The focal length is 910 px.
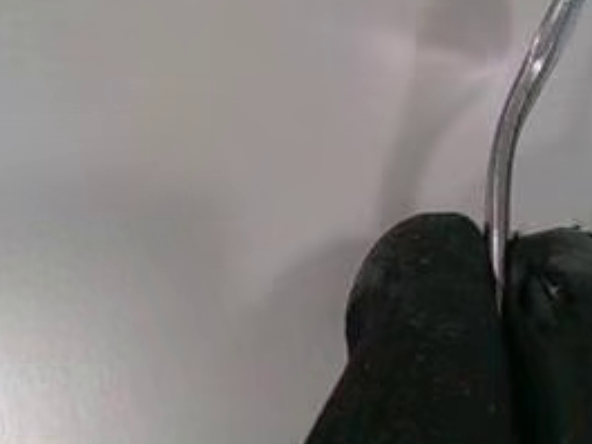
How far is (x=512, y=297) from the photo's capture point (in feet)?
0.267

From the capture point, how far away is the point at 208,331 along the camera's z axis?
0.124 meters

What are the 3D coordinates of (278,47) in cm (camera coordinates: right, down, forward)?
(-0.3, -2.8, 14.5)

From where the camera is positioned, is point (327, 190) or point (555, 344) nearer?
point (555, 344)

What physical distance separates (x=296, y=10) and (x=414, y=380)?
92 mm

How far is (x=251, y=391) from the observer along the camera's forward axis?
119mm

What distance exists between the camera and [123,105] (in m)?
0.142

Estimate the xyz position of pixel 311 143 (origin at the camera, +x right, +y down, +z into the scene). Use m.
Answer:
(0.003, -0.012, 0.136)

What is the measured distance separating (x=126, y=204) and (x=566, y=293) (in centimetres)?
7.6

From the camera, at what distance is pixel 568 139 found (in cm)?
13.3

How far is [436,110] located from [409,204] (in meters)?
0.017

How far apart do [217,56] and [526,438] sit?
93mm

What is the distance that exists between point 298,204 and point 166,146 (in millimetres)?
22

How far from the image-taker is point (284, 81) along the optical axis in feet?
0.464

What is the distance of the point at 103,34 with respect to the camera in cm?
14.9

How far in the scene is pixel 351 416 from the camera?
0.068 m

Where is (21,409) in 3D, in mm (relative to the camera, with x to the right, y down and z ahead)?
(-35, 24, 122)

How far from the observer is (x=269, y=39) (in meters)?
0.146

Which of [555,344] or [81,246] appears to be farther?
[81,246]
